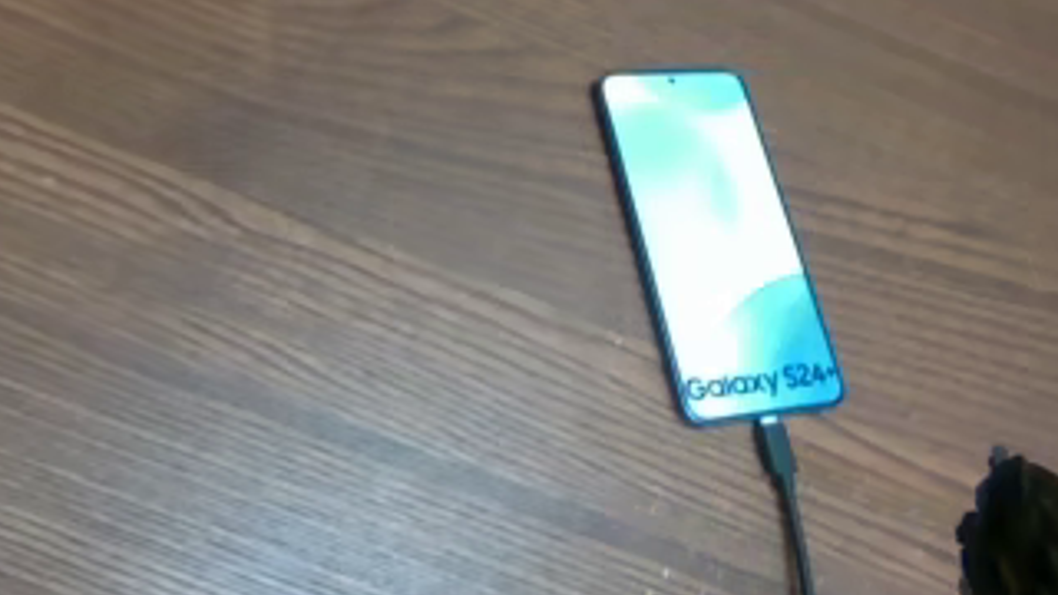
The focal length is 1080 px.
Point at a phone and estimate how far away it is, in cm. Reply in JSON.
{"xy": [729, 285], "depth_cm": 45.1}
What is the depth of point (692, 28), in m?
0.520
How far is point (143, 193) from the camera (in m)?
0.414
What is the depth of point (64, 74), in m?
0.428
